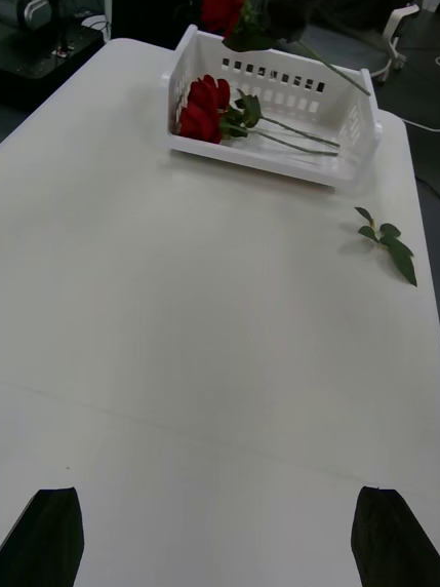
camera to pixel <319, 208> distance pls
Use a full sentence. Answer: The camera sees pixel <319, 208> at a depth of 69 centimetres.
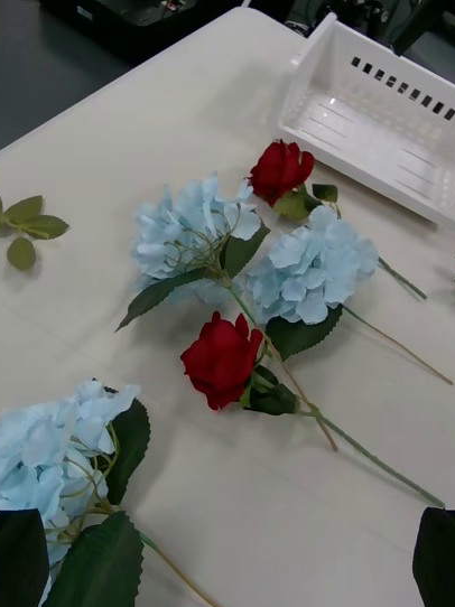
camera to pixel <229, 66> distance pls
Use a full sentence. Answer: The camera sees pixel <229, 66> at a depth of 80 centimetres.
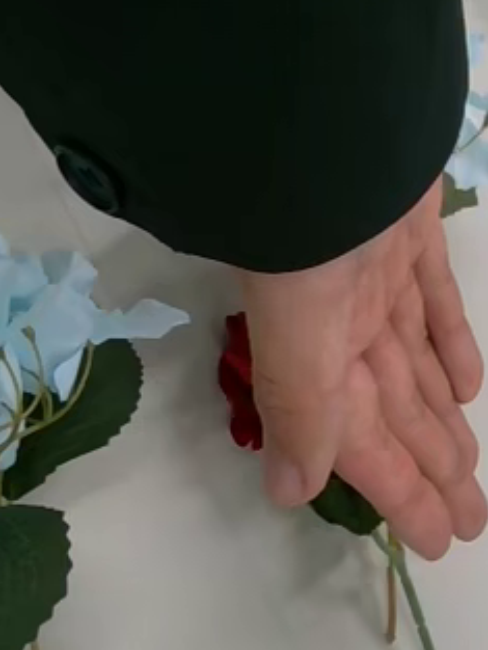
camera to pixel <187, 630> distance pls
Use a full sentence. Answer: The camera sees pixel <187, 630> at a depth of 35 centimetres.
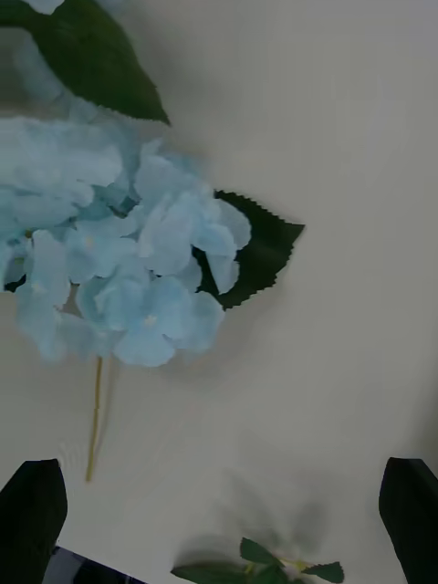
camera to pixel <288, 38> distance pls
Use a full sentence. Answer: The camera sees pixel <288, 38> at a depth of 20 centimetres.
